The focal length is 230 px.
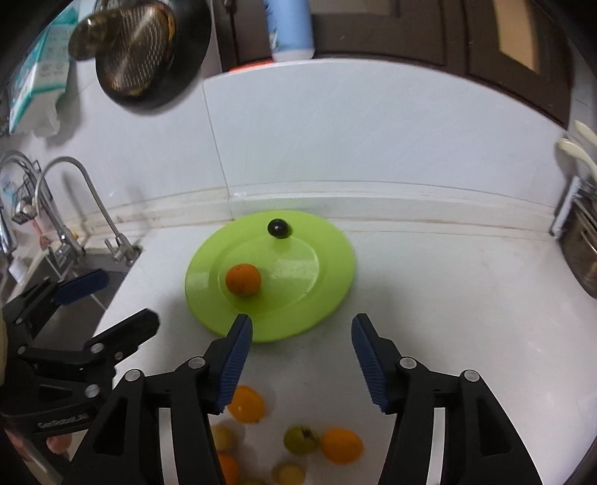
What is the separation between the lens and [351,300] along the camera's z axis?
256 mm

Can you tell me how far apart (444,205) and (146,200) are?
1.817ft

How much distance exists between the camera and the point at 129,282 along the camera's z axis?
305 millimetres

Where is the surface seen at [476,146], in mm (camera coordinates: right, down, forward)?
(271, -170, 248)

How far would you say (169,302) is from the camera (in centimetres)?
27.2

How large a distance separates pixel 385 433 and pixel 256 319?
0.575ft

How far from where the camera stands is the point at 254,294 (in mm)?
266

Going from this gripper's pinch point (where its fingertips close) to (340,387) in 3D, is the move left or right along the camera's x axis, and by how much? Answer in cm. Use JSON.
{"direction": "right", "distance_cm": 3.5}

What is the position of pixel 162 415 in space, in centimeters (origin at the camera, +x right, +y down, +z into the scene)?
(-14.5, 16.6, 16.3)

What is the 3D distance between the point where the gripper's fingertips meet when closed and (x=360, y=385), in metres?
0.11

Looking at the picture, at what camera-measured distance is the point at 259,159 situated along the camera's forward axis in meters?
0.32

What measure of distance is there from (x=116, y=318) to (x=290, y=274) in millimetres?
275

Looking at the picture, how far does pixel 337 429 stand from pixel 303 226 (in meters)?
0.27

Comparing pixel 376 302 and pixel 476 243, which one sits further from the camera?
pixel 476 243

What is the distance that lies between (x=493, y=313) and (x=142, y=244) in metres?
0.59

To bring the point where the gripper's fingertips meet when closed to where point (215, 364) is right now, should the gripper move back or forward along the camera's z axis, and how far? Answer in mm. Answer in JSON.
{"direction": "back", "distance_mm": 54}

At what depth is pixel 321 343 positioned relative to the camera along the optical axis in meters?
0.22

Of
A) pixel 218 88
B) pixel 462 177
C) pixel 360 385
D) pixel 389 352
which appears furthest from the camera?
pixel 462 177

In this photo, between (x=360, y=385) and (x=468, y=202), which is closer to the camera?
(x=360, y=385)

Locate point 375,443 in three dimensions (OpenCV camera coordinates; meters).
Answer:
(0.064, 0.161, 0.142)

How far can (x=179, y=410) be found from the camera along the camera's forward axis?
0.05 m

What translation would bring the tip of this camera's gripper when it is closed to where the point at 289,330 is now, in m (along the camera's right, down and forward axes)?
(-0.013, 0.036, 0.088)

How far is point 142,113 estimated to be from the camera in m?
0.25

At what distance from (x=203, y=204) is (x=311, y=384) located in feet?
1.08

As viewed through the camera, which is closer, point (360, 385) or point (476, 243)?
point (360, 385)

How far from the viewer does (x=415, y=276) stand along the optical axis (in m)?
0.27

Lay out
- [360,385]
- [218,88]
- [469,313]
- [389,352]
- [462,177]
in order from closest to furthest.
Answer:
1. [389,352]
2. [360,385]
3. [469,313]
4. [218,88]
5. [462,177]
